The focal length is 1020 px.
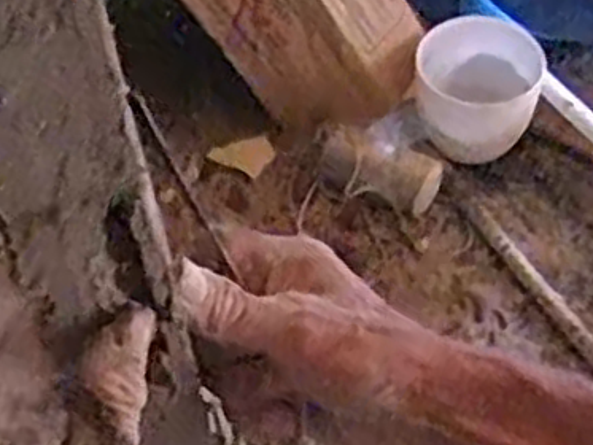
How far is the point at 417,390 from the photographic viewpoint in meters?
0.39

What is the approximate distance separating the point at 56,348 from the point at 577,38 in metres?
0.61

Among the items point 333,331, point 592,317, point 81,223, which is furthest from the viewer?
point 592,317

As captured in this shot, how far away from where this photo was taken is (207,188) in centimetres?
82.1

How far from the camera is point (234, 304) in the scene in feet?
1.25

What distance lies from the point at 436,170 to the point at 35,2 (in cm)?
55.1

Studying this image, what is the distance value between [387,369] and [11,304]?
14.4cm

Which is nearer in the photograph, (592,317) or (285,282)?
(285,282)

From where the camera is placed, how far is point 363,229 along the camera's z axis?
2.638 ft

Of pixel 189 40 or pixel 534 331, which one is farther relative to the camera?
pixel 189 40

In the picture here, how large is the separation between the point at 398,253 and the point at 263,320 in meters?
0.41

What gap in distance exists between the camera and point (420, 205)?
0.77 m

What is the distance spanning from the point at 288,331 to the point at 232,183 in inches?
17.39

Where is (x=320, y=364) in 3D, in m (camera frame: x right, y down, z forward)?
(0.009, 0.054, 0.390)

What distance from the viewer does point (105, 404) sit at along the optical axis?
0.32 metres

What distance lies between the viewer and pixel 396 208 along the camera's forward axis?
0.77 m

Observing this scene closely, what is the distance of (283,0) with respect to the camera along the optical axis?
2.332 feet

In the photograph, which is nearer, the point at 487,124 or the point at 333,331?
the point at 333,331

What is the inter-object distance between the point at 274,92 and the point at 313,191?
9.1cm

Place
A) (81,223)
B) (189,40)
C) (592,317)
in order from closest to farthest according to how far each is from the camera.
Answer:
(81,223) < (592,317) < (189,40)

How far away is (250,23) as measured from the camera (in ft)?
2.38

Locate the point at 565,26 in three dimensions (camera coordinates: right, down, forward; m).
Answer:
(0.222, -0.162, 0.838)

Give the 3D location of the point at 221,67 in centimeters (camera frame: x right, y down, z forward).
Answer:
(-5.7, -11.9, 78.7)
